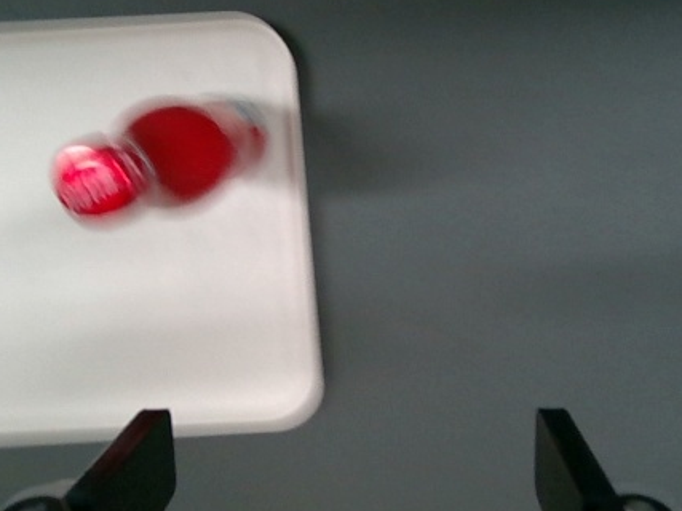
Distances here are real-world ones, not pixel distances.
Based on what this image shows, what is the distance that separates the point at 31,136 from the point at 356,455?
300 millimetres

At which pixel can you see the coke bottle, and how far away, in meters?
(163,158), 0.250 meters

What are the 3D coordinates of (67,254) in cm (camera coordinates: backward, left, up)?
(-40.8, 17.5, 0.1)

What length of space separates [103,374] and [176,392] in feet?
0.163

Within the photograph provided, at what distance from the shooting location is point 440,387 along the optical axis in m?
0.427

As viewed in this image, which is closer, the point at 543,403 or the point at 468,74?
the point at 468,74

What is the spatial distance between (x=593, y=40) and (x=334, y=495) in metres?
0.355

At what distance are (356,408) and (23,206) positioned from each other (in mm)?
254

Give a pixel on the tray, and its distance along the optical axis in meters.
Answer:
(59, 337), 0.423 meters

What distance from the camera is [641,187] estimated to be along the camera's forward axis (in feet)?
1.261

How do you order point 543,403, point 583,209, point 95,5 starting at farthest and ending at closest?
point 543,403 → point 583,209 → point 95,5

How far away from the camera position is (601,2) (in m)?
0.355

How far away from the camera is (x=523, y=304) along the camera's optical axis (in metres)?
0.408

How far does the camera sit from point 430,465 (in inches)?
17.44

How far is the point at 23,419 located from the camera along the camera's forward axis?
44.0cm

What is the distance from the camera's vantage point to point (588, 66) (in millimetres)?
365

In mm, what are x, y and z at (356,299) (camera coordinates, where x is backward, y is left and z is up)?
(-411, -11, -29)

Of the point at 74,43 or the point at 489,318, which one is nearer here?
the point at 74,43

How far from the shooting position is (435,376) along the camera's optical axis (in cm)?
42.5
